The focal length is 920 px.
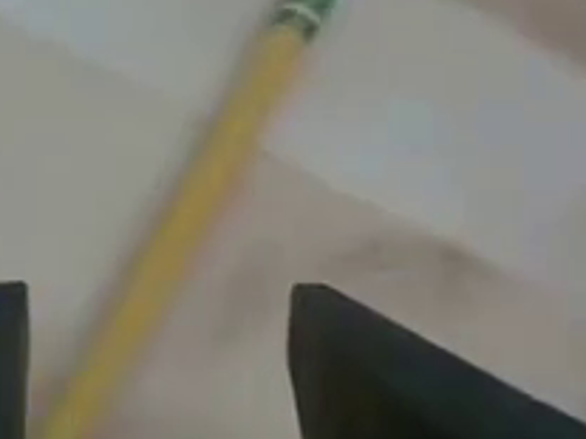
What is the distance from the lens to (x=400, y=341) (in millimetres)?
94

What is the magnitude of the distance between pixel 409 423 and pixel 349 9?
110 mm

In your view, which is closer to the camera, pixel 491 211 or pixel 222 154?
pixel 222 154

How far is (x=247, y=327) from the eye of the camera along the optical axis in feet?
0.538

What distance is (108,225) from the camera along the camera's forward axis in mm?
155

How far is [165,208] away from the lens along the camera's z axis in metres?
0.159

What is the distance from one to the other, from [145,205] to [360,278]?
42 mm

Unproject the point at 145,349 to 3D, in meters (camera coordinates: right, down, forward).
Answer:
(-0.025, 0.022, 0.156)

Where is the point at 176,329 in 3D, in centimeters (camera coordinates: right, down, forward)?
(-2.0, 1.9, 15.9)

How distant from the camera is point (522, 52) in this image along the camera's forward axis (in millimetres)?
189

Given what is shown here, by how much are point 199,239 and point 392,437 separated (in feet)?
0.269

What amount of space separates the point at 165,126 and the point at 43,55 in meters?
0.025

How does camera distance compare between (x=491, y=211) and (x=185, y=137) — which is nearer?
(x=185, y=137)

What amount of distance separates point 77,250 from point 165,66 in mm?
36

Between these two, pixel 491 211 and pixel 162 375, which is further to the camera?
pixel 491 211

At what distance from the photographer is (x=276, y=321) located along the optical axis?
0.545ft

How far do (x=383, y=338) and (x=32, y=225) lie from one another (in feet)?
0.249

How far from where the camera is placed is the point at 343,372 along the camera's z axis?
0.092 meters

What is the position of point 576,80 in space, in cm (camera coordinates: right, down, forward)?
(5.3, -2.7, 19.4)

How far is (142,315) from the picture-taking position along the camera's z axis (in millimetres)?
156

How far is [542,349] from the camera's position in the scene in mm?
187
